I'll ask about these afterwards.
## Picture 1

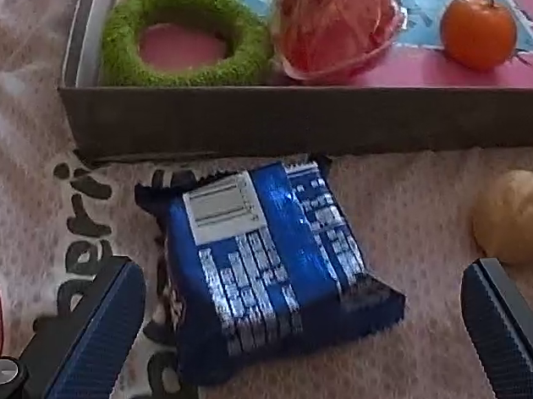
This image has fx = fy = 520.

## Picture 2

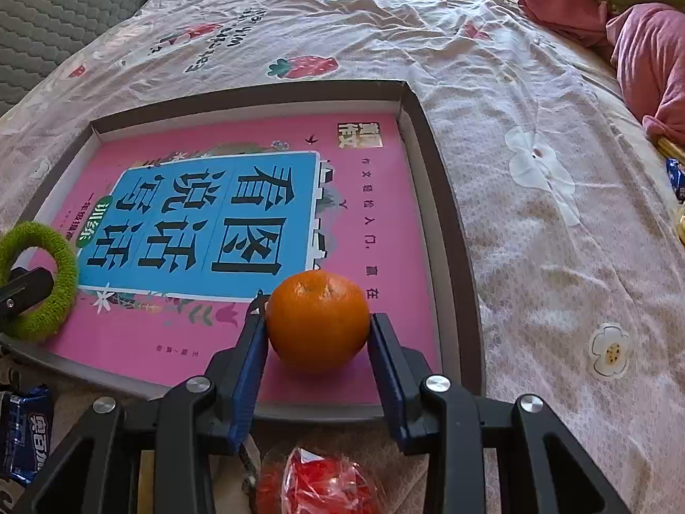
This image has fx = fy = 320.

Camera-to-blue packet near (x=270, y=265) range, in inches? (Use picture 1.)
5.5
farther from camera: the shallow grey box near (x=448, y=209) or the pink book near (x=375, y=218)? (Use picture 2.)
pink book
